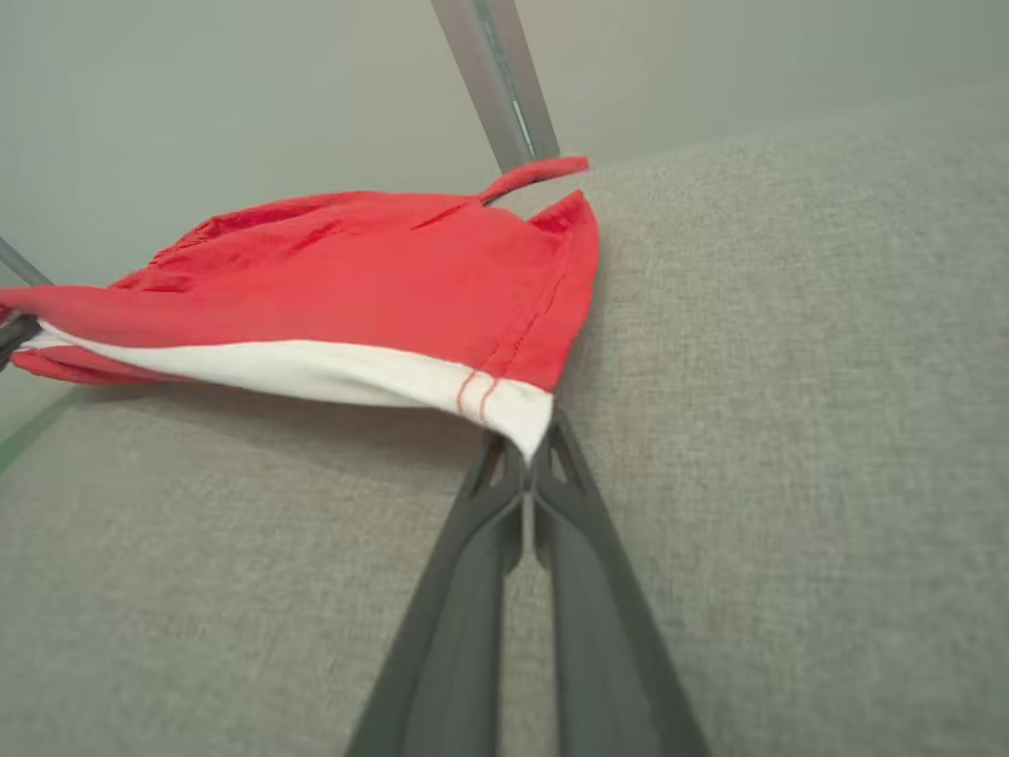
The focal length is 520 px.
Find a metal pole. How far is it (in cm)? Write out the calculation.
Pixel: (495, 78)
Edge pixels: (465, 87), (533, 65)
Apparent span = √((533 − 465)² + (87 − 65)²) = 71 px
Physical span ≈ 6.6 cm
Distance from the camera = focal length × physical span / apparent span = 520 × 6.6 / 71 = 48.3 cm
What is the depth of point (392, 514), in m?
0.139
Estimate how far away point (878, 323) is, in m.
0.126
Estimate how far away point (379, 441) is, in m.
0.160
